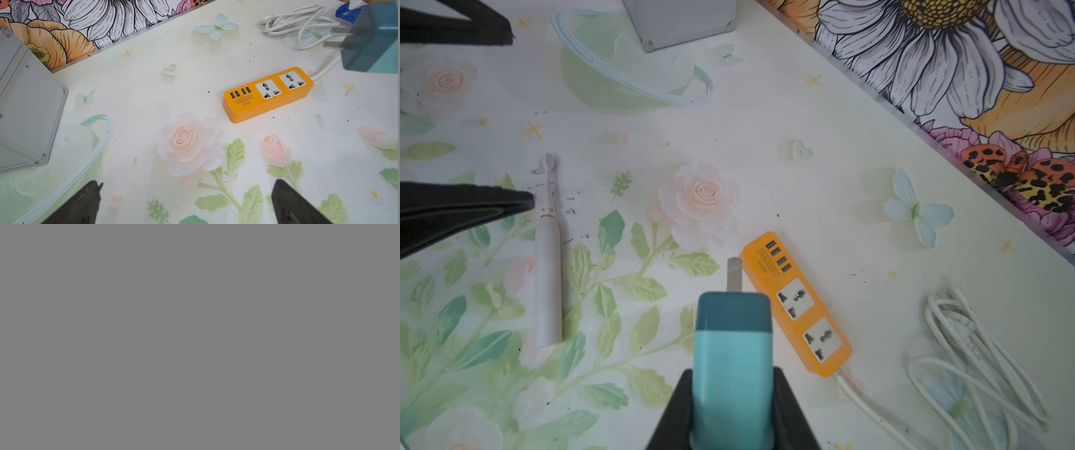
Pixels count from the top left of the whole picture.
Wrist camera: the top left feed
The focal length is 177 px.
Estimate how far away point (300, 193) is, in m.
0.250
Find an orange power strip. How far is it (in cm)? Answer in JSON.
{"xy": [268, 95], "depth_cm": 31.5}
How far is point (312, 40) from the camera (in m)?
0.426
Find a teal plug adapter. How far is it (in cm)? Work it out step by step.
Location: (388, 39)
Opposite edges: (391, 1), (391, 73)
Span in the image = 73 - 1 = 72 px
Physical span ≈ 4.4 cm
Distance = focal length * physical span / span in the image = 177 * 4.4 / 72 = 10.8 cm
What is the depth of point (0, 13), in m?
0.362
